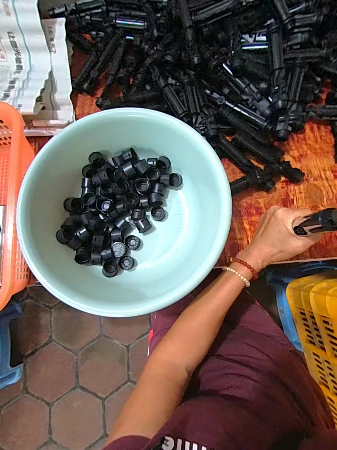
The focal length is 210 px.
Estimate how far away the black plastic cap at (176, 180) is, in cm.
39.5
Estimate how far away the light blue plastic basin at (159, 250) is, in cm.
35.2
